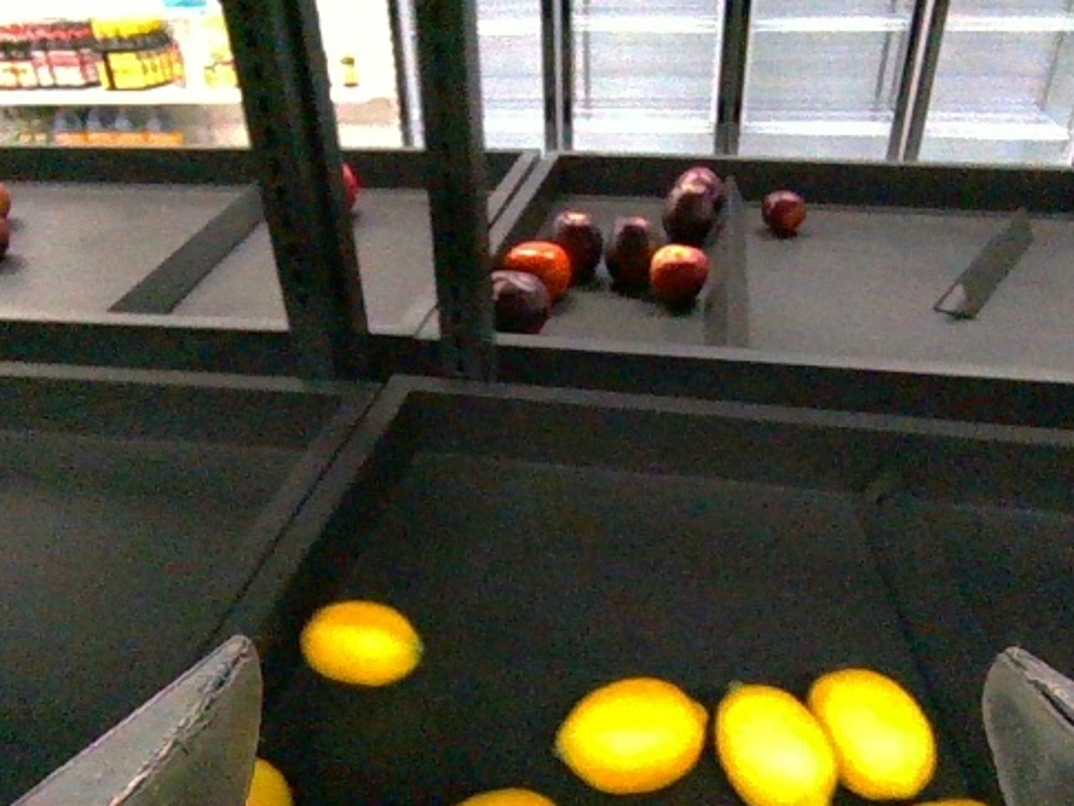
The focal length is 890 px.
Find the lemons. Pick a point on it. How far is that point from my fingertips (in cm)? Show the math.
Where the fingertips would meet: pixel (619, 675), depth ~ 10.0 cm
Lemons: pixel (632, 736), depth ~ 51.5 cm
Forward = object depth - fingertip depth = 51.5 - 10.0 = 41.5 cm
Right of the fingertips ~ 4.0 cm
Down from the fingertips ~ 12.9 cm
Total distance = sqrt(forward**2 + right**2 + down**2) = sqrt(41.5**2 + 4.0**2 + 12.9**2) = 43.6 cm
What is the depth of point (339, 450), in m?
0.77
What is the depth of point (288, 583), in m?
0.62
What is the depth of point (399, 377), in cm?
86.8
